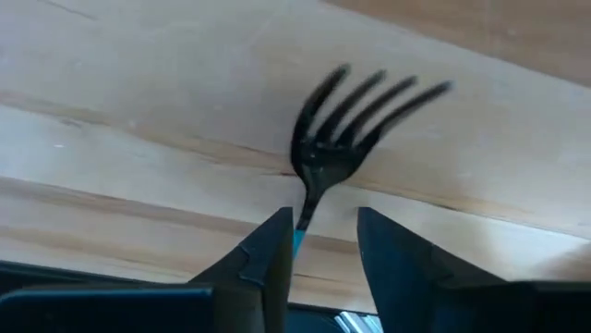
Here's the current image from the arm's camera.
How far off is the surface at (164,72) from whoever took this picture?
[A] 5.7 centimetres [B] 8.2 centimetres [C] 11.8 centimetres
[B]
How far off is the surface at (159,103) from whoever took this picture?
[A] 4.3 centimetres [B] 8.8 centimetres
[B]
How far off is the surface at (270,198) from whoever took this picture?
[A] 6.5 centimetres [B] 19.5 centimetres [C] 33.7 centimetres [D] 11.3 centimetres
[D]
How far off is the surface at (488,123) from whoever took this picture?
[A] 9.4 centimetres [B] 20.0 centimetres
[A]
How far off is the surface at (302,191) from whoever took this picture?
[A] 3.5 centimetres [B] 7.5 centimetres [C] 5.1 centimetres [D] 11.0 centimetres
[D]
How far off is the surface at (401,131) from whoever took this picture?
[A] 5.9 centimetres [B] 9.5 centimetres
[B]
